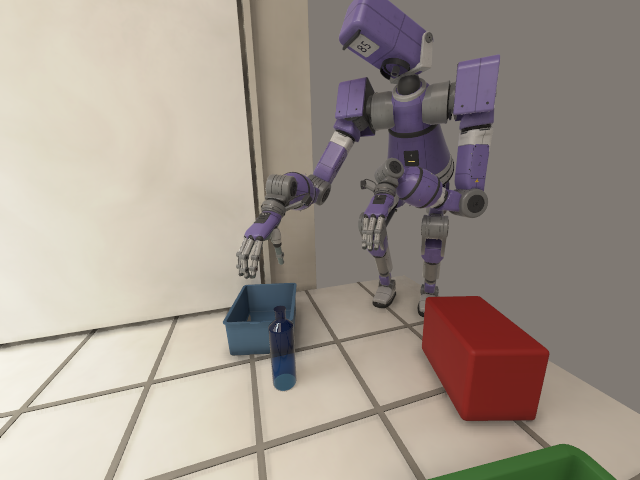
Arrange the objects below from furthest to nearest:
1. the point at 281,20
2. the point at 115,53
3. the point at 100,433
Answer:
the point at 281,20
the point at 115,53
the point at 100,433

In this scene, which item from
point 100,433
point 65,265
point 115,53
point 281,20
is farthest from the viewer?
point 281,20

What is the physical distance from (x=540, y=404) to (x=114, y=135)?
1535 mm

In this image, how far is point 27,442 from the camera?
61.5cm

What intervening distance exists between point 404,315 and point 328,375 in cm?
47.1

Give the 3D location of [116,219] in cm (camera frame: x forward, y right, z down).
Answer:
(97.6, -75.9, -7.6)

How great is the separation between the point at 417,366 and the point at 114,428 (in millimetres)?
834

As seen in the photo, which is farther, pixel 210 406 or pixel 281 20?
pixel 281 20

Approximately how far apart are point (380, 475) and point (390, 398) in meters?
0.197

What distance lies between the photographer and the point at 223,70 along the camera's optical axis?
970 millimetres

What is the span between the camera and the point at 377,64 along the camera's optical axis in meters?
0.815

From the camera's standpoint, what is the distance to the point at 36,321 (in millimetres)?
974

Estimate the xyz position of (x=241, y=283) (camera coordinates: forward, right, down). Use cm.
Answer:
(117.3, -35.2, 19.5)

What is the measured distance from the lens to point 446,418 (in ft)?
2.122

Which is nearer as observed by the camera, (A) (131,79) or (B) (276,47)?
(A) (131,79)

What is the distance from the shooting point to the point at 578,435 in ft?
1.960

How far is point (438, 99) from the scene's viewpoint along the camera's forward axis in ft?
2.586

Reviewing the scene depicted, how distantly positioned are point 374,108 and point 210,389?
1012 millimetres

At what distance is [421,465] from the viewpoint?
545 millimetres

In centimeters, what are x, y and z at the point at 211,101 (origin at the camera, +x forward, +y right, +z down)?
(98.1, -40.7, -51.9)

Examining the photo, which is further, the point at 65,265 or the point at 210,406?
the point at 65,265

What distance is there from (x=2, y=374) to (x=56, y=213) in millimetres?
536

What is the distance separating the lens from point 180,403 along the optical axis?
71.0cm
